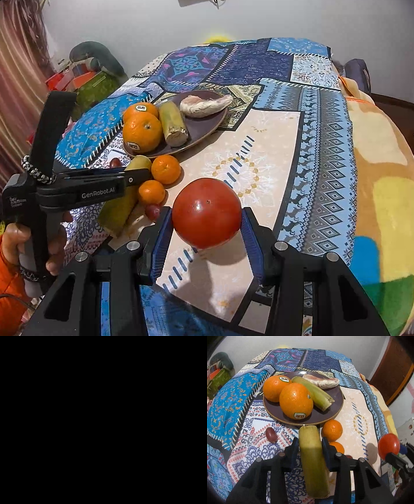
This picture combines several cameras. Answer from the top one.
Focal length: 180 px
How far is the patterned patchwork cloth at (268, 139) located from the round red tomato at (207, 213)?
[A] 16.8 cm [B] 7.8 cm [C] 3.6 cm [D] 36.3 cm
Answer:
[A]
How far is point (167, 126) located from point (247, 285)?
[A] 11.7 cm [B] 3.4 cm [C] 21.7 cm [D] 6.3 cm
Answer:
[C]
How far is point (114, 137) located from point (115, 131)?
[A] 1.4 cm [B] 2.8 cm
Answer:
[A]
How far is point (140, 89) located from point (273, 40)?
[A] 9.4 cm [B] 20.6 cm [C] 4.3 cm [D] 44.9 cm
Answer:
[D]
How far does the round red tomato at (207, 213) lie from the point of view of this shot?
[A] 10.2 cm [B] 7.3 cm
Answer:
[A]
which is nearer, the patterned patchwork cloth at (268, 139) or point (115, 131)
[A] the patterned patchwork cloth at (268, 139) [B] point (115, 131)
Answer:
[A]
